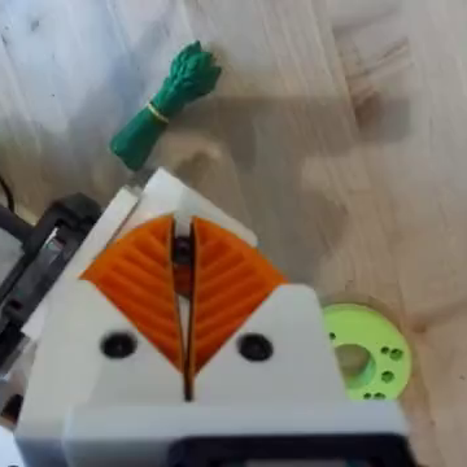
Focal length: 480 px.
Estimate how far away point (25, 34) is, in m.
0.360
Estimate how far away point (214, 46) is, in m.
0.344
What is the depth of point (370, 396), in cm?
37.0
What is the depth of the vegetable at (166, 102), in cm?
33.6
